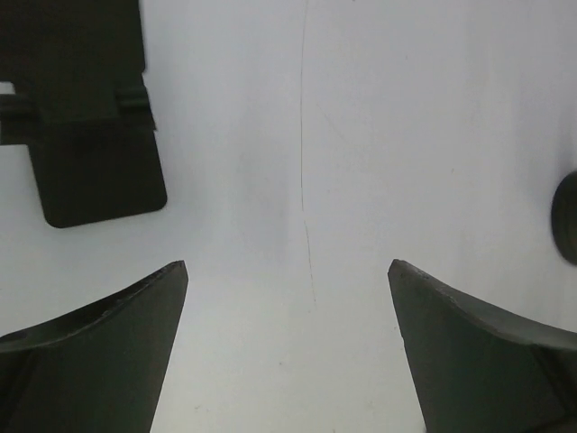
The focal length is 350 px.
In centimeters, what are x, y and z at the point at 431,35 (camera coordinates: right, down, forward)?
(12.8, -16.9, 32.1)

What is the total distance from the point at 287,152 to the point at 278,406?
0.636 ft

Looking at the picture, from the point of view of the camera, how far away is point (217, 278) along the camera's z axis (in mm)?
249

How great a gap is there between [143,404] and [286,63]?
241mm

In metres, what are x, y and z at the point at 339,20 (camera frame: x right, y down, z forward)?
(0.039, -0.162, 0.284)

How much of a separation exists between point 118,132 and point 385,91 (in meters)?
0.21

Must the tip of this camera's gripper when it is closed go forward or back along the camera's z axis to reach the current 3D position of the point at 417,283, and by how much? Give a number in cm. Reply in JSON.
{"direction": "back", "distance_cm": 3.4}

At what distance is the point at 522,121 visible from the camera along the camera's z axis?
1.209 ft

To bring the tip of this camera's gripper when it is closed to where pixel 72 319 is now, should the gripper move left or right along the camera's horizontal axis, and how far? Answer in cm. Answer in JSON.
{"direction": "left", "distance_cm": 5.2}

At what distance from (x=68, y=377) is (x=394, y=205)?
0.902ft

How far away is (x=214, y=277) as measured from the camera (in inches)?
9.77

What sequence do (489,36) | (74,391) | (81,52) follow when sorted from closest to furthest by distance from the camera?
(74,391)
(81,52)
(489,36)

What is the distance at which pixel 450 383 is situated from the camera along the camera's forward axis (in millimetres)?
92

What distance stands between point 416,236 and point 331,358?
0.427 ft

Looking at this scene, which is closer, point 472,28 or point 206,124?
point 206,124

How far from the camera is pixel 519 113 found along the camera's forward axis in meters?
0.37

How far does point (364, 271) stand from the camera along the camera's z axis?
0.971ft

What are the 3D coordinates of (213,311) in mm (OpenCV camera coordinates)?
(-55, 65, 248)

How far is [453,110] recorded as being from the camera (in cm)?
33.2

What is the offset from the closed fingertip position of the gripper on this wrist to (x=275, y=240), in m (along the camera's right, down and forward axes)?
(-0.010, -0.002, 0.116)

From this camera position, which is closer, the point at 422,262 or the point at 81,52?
the point at 81,52

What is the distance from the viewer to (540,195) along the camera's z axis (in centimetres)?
38.1

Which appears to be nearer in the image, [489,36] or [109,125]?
[109,125]

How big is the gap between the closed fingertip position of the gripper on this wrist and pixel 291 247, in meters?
0.12

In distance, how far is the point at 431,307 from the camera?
104mm

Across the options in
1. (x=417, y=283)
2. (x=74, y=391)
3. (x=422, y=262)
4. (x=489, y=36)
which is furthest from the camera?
(x=489, y=36)

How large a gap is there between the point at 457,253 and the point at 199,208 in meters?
0.24
